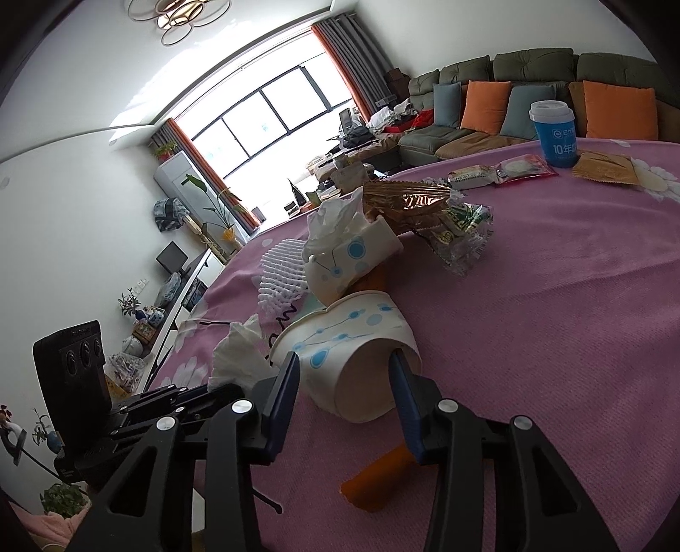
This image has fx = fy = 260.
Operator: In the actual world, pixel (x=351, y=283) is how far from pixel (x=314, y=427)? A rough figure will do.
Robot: Just about 10 centimeters.
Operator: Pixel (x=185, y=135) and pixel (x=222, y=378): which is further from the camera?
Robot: Pixel (x=185, y=135) is further away.
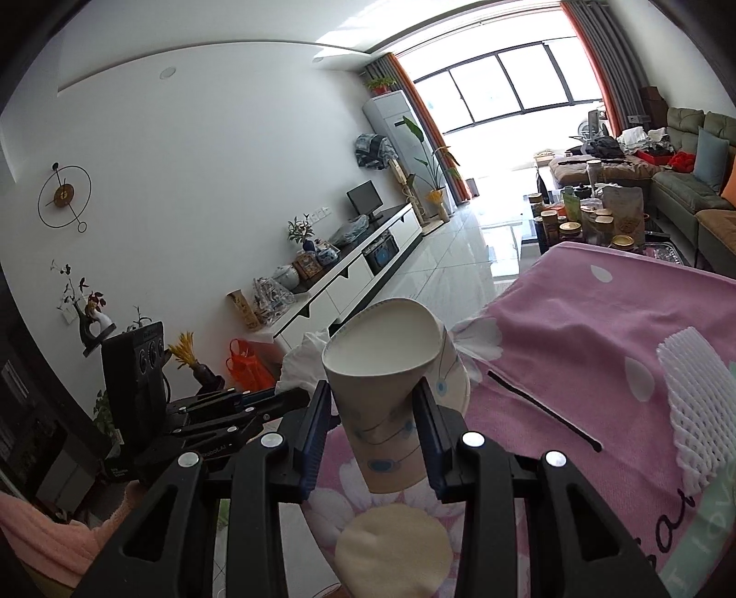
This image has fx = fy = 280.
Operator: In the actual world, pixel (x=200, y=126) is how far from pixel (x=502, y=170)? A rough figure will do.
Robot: Just about 410 centimeters.
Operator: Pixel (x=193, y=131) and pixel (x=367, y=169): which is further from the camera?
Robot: Pixel (x=367, y=169) is further away.
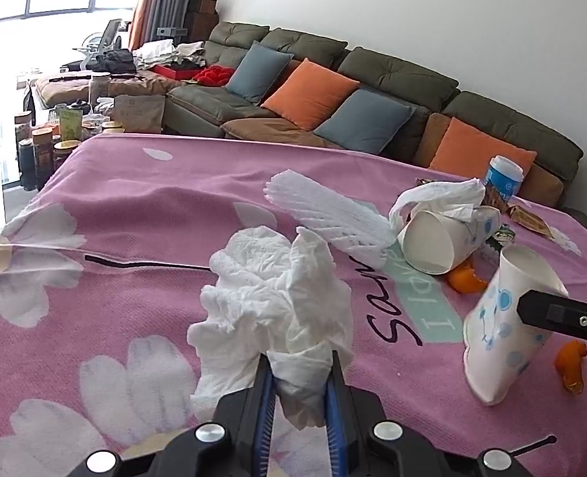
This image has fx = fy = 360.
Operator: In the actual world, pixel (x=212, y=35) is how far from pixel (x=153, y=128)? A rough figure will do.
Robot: Just about 219 centimeters.
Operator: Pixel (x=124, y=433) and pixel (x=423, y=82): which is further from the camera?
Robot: Pixel (x=423, y=82) is further away.
